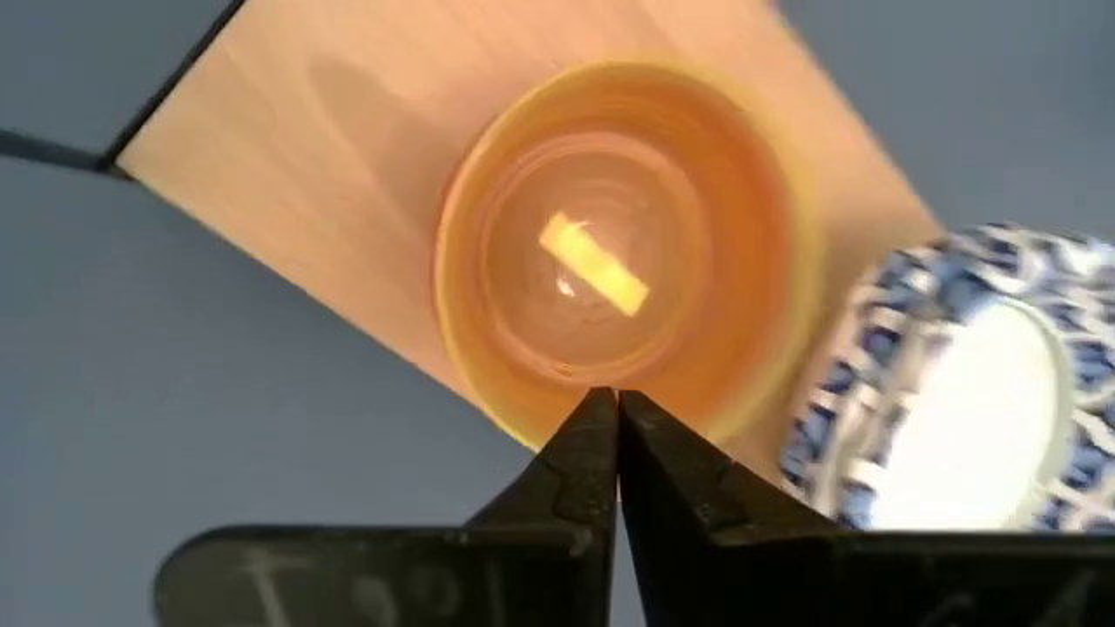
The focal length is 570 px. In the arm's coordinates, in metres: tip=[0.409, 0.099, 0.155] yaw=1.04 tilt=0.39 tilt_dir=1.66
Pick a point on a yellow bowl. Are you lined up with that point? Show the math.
Yellow bowl: pixel (629, 253)
Where the gripper would land: (502, 329)
Offset right in the image ≈ 0.049 m
Offset up in the image ≈ 0.027 m
Image right, in the arm's axes = (cos(yaw), sin(yaw)) = (cos(1.04), sin(1.04)) = (0.506, 0.862)
Image up, in the arm's axes = (-sin(yaw), cos(yaw)) = (-0.862, 0.506)
Move = offset right × image right + offset up × image up = 0.049 × (0.506, 0.862) + 0.027 × (-0.862, 0.506) = (0.002, 0.056) m
Goal = tip + move = (0.409, 0.099) + (0.002, 0.056) = (0.411, 0.155) m
Length of the move = √(0.002² + 0.056²) = 0.056 m
Lined up (within 0.02 m)? 0.056 ≥ 0.02, so no
